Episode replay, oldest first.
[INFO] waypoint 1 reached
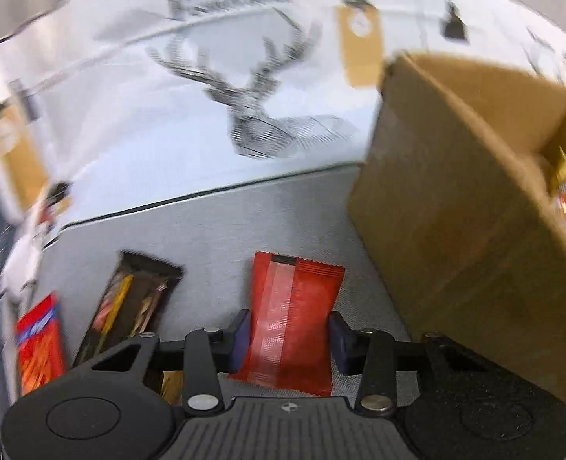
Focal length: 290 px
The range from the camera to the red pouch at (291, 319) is 12.9cm.
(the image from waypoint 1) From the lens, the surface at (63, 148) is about 25.8cm away.
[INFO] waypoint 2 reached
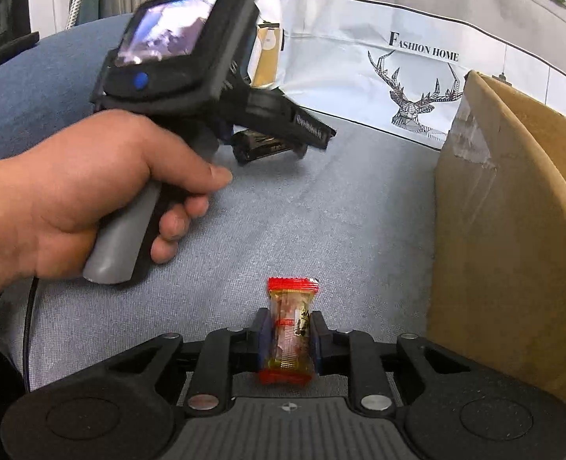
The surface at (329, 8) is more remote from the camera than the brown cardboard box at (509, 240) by 32.3cm.
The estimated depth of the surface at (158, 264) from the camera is 19.2cm.
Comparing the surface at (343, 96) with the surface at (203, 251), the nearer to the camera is the surface at (203, 251).
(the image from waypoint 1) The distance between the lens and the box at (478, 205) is 7.8cm.
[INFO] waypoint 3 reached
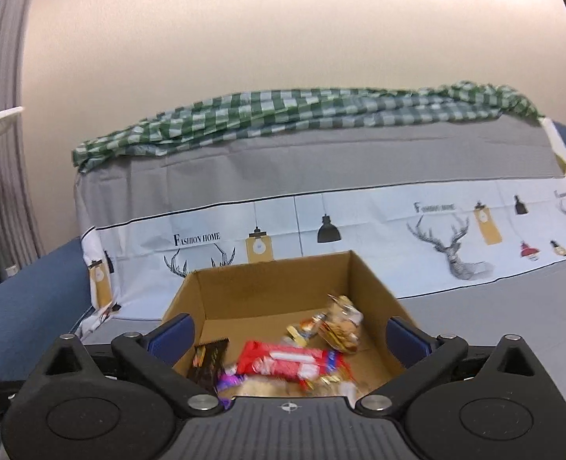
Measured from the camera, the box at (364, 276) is 42.0cm away.
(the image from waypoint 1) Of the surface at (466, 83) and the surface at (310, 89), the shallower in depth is the surface at (466, 83).
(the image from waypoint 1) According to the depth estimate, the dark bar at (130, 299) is 16.1cm from the camera.
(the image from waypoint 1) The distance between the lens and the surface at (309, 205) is 21.3cm.
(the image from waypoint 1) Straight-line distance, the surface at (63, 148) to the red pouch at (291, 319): 31.7cm.
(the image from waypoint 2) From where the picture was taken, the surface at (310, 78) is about 47.7cm away.
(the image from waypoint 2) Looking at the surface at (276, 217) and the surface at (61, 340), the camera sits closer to the surface at (61, 340).
